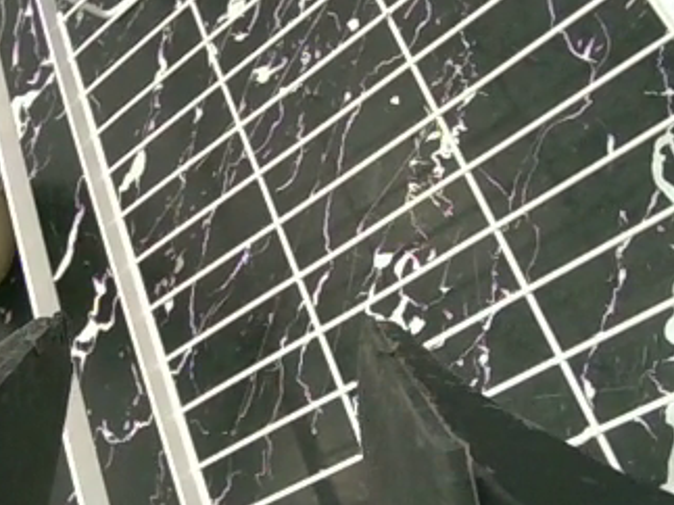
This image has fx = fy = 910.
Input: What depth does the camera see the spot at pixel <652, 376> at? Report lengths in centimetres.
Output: 34 centimetres.
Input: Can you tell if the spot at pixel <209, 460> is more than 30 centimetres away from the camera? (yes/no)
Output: Yes.
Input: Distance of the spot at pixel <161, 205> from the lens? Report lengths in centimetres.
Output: 49 centimetres.
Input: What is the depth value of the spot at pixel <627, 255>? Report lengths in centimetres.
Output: 35 centimetres.
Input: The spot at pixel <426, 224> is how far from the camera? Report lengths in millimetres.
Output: 400 millimetres.
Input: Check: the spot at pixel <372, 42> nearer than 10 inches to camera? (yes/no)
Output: No.
